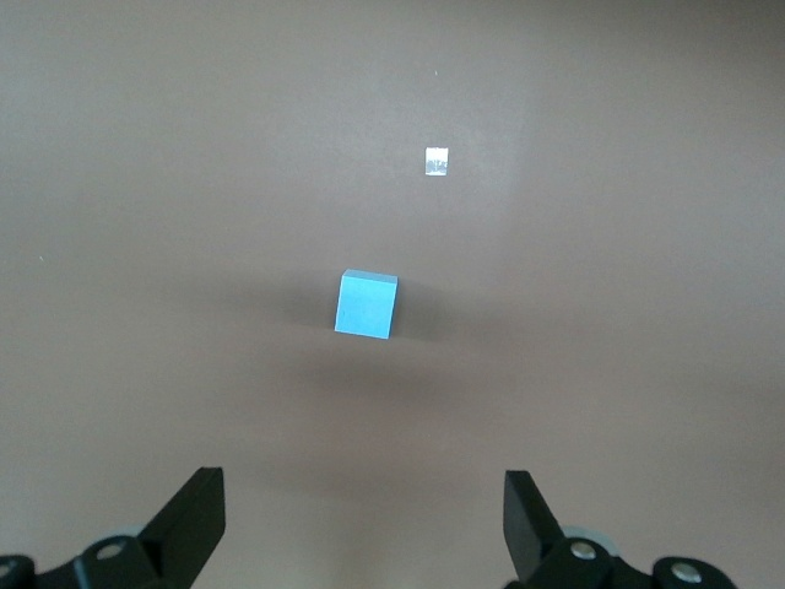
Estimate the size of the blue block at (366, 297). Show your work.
True span ≈ 6.9 cm
Opposite edges: (361, 335), (371, 273)
Apparent span = √((371 − 361)² + (335 − 273)²) = 63 px
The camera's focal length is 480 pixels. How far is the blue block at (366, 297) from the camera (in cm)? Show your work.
Depth = focal length × true span ÷ apparent span = 480 × 6.9 ÷ 63 = 52.6 cm
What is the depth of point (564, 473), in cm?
61.6
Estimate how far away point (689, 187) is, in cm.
53.6
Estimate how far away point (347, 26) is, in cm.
50.0
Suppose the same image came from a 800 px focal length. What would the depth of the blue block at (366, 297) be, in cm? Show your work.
Depth = focal length × true span ÷ apparent span = 800 × 6.9 ÷ 63 = 87.6 cm
